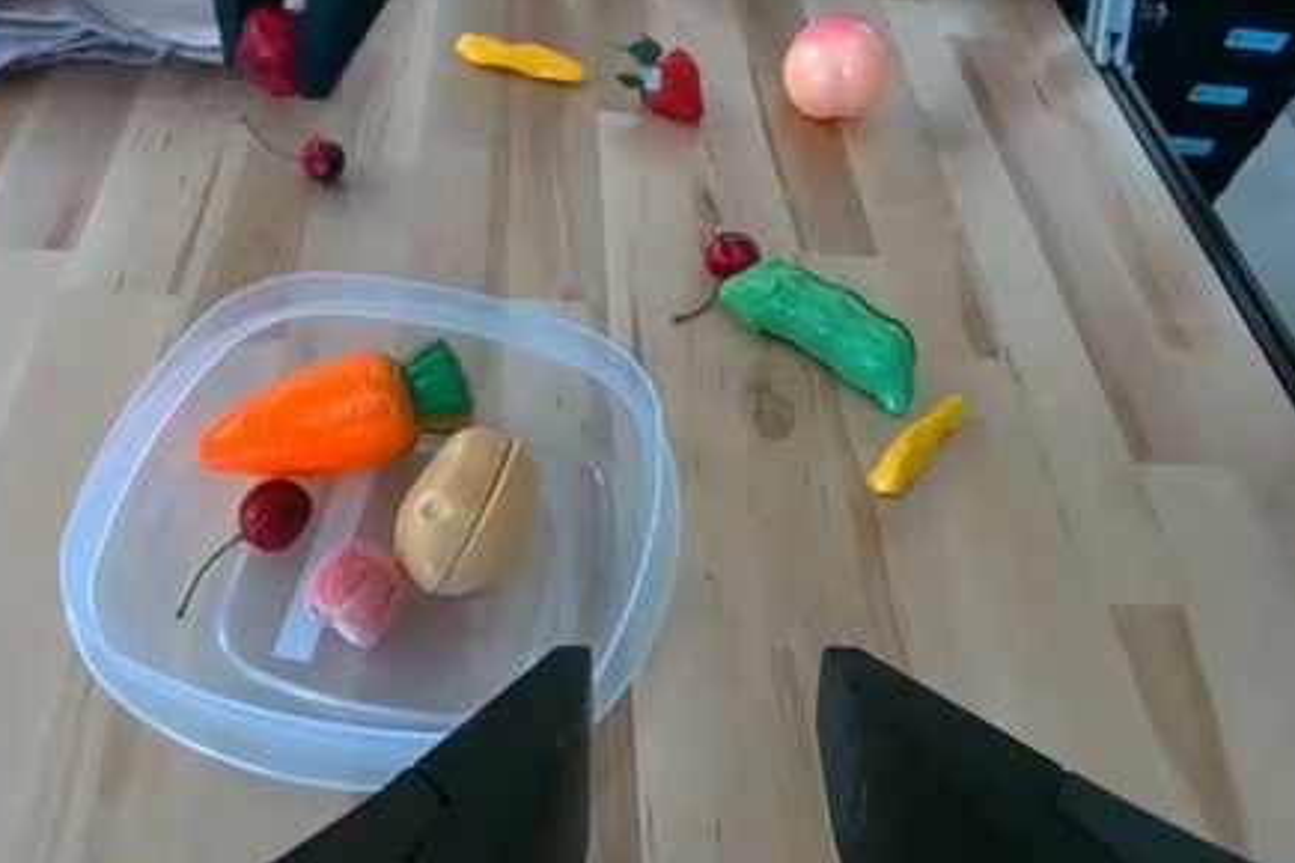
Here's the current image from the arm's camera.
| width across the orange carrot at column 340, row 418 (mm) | 36 |
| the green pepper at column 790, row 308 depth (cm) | 38.9 |
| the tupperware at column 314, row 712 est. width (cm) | 19.7 |
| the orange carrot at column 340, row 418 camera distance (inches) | 12.0 |
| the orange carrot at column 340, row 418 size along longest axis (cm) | 8.5 |
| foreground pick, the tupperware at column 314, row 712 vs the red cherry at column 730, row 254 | tupperware |
